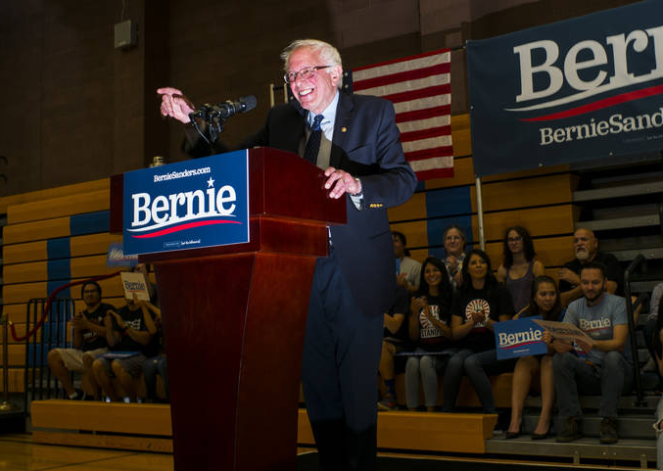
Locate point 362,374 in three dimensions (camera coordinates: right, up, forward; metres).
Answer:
(0.08, -0.35, 2.07)

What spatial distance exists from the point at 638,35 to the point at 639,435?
8.52 ft

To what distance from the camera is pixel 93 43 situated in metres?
9.78

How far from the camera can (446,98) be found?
624 centimetres

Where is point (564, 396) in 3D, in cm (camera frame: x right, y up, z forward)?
(127, -88, 451)

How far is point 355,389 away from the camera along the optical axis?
206 centimetres

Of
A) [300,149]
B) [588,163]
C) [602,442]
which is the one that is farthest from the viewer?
[588,163]

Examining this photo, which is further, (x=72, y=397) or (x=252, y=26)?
(x=252, y=26)

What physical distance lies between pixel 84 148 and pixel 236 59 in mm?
2416

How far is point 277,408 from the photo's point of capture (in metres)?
1.82

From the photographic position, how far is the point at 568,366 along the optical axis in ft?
14.8

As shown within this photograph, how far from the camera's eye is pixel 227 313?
174 cm

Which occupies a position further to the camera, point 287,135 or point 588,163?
point 588,163

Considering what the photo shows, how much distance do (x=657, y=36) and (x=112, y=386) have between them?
475 cm

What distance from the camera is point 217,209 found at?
170cm

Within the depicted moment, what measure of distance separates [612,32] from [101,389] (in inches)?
187

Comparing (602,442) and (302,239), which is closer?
(302,239)

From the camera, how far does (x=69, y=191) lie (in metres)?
9.24

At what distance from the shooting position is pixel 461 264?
18.4 ft

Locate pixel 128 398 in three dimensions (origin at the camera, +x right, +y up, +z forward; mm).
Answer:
(-1579, -1262, 6425)

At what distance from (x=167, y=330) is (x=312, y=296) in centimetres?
38

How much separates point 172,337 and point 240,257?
0.27 metres

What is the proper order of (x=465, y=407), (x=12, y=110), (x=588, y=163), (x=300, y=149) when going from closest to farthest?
(x=300, y=149) → (x=465, y=407) → (x=588, y=163) → (x=12, y=110)
